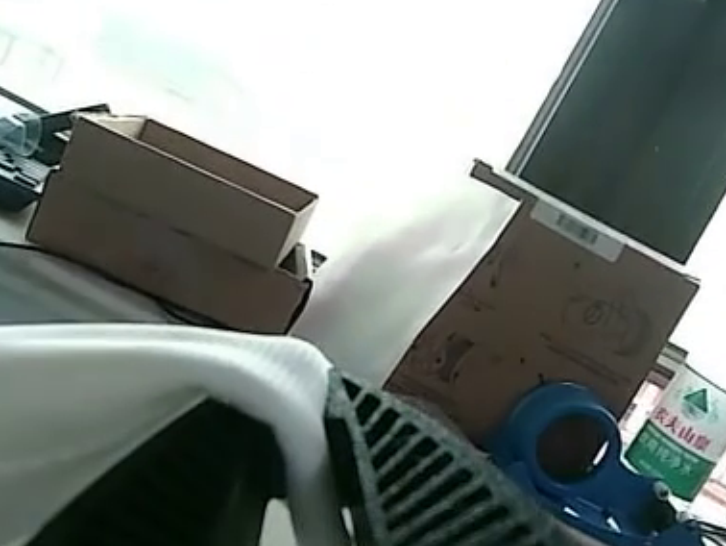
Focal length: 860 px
Compute the depth of the spot at pixel x=502, y=20 in camera coordinates. Measure in millimeters. 764
As seen in the photo, which lies farther from the camera: the spot at pixel x=400, y=531 or the spot at pixel x=605, y=8? spot at pixel x=605, y=8
what's the real distance the spot at pixel x=527, y=64 to the spot at pixel x=442, y=304
Measure in millimeters. 345
Estimate the camera's range to the spot at pixel x=181, y=4. Measure in millimeters. 795
For my depth test, please say which of the spot at pixel x=442, y=304 and the spot at pixel x=502, y=12 is the farther object. spot at pixel x=502, y=12
Give the 3D distance separating the spot at pixel x=181, y=4 and the spot at pixel x=605, y=8. Measure in millimeters. 379
